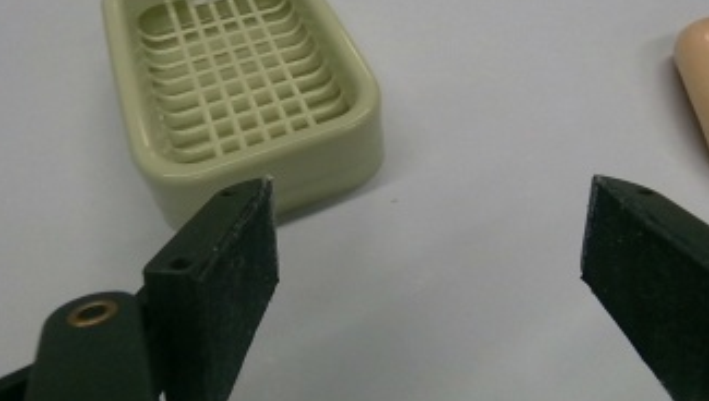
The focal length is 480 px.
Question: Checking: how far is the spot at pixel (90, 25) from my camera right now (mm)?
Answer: 240

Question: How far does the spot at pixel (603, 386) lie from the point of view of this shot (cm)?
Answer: 13.9

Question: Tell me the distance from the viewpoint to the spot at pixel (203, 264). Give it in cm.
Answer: 7.0

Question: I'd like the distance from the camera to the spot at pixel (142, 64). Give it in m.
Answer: 0.187

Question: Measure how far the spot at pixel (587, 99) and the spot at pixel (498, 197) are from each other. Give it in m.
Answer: 0.071

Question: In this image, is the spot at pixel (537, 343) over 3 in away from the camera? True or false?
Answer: True

